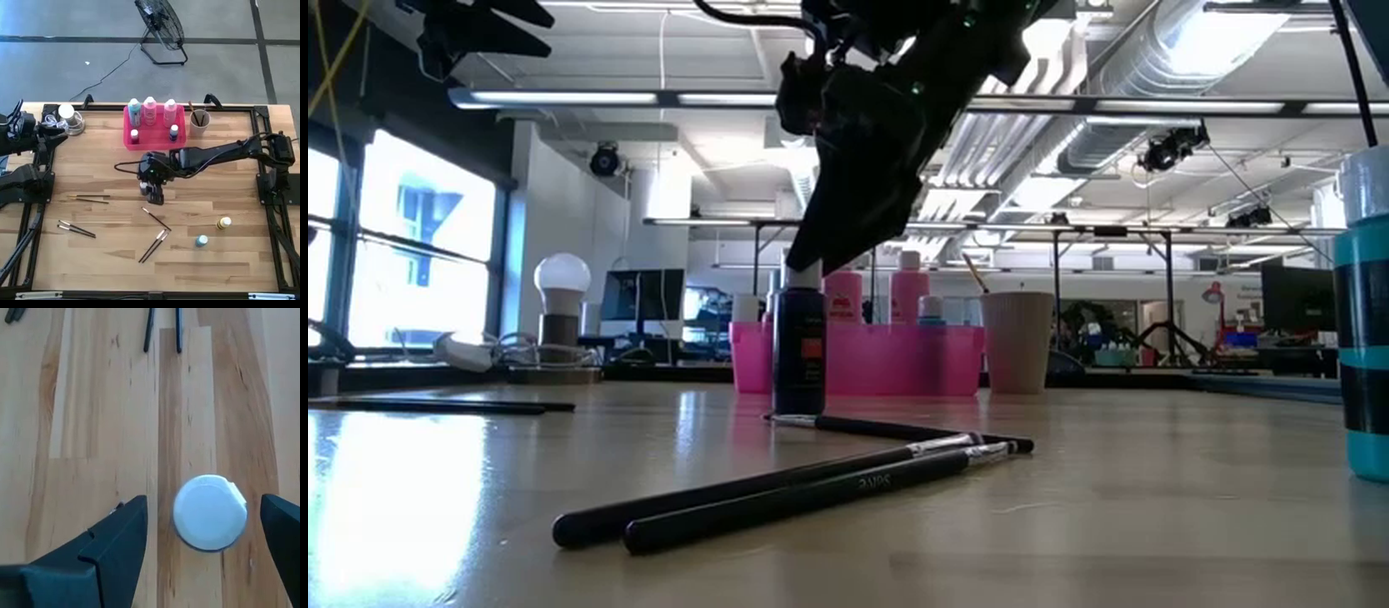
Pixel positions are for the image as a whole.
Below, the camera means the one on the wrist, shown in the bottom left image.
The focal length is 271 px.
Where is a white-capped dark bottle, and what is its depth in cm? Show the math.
Position in the image: (211, 513)
Endpoints: (209, 474), (209, 551)
Apparent size = 551 - 474 = 77 px
Physical size ≈ 2.7 cm
Depth = focal length × physical size / apparent size = 271 × 2.7 / 77 = 9.5 cm
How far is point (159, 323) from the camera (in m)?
0.234
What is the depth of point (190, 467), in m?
0.202
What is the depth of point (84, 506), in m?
0.201
